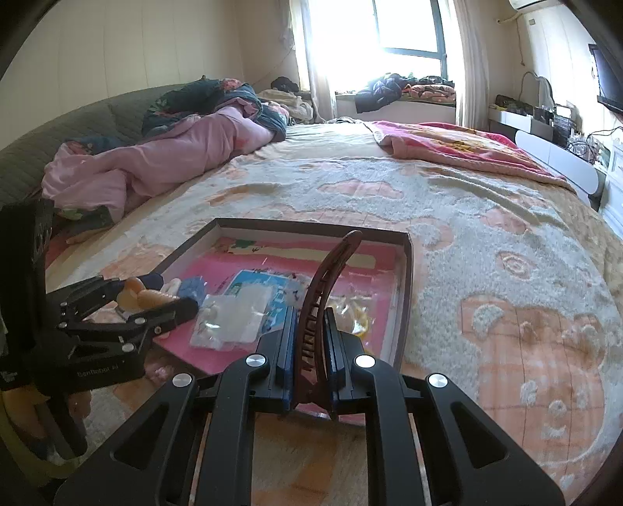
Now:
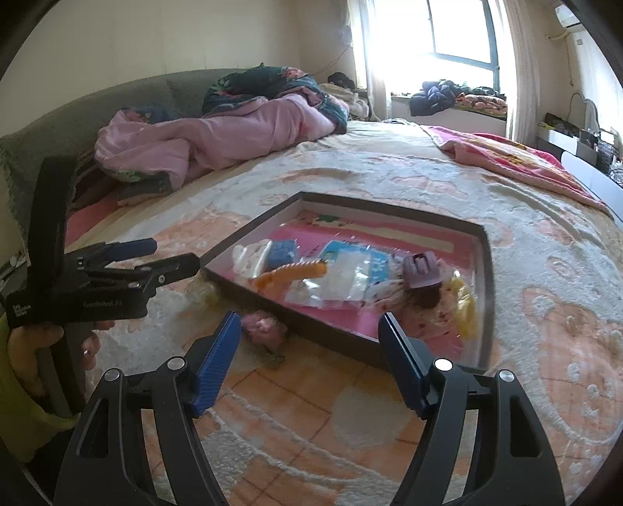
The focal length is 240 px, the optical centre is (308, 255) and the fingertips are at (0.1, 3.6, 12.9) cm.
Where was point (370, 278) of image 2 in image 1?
[267, 314]
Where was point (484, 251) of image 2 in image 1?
[408, 262]
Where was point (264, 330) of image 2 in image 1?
[162, 378]
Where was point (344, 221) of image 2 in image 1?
[258, 245]
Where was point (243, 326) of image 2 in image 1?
[147, 375]
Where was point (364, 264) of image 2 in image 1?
[261, 300]
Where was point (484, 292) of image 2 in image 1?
[401, 314]
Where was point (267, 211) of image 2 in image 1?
[184, 243]
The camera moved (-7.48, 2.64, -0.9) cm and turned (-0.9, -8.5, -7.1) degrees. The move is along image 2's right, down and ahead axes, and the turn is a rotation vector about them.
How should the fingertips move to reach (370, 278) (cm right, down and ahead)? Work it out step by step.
Match in image 1: (267, 314)
Lens distortion: small
Without the rotation = (267, 314) rotated by (0.9, 8.5, 7.1) degrees = (296, 306)
Shift in x = 296 - 370 = -74 px
Pixels from centre = 296 - 308 = -12 px
Depth = (focal length * move right - pixels from centre * move ahead) / shift = (240 * (-7.48) - (-12) * (-0.9)) / (-74) = (-1795.2 - 10.8) / (-74) = -1806 / (-74) = 24.4 cm
Right of the camera = (x - centre x) * depth / focal length = (370 - 308) * 24.4 / 240 = 6.3 cm
Down from the camera = (y - centre y) * depth / focal length = (278 - 255) * 24.4 / 240 = 2.3 cm
From the fingertips = (right, down, depth) - fingertips = (6.3, 2.3, 24.4) - (0.1, 3.6, 12.9) = (6.2, -1.3, 11.5) cm
Would the fingertips close on that exact spot? no
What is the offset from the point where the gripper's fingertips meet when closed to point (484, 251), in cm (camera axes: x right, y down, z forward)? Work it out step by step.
Match in image 1: (408, 262)
Lens distortion: too large to triangulate
Estimated depth: about 23.4 cm
Right of the camera: about 21.5 cm
Down from the camera: about -0.5 cm
From the fingertips = (right, down, depth) - fingertips = (21.5, -0.5, 23.4) - (0.1, 3.6, 12.9) = (21.4, -4.1, 10.5) cm
Would the fingertips close on that exact spot? no
